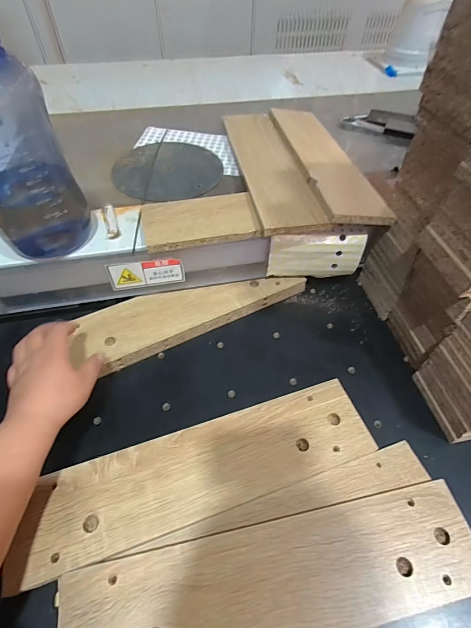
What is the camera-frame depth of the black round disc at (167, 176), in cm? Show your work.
Edge pixels: (110, 178), (222, 164)
True size parallel to the image plane ~ 18.8 cm
Apparent size = sqrt((222 - 110)**2 + (178 - 164)**2) = 113 px
Focal length ~ 340 px
Distance from the camera = focal length * true size / apparent size = 340 * 18.8 / 113 = 56.6 cm
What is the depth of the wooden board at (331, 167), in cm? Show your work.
Edge pixels: (274, 109), (369, 225)
True size parallel to the image plane ~ 24.1 cm
Apparent size = sqrt((369 - 274)**2 + (225 - 109)**2) = 150 px
Distance from the camera = focal length * true size / apparent size = 340 * 24.1 / 150 = 54.6 cm
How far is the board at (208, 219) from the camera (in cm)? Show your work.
Edge pixels: (142, 229), (256, 215)
True size parallel to the image plane ~ 15.8 cm
Apparent size = sqrt((256 - 142)**2 + (229 - 215)**2) = 115 px
Distance from the camera = focal length * true size / apparent size = 340 * 15.8 / 115 = 46.7 cm
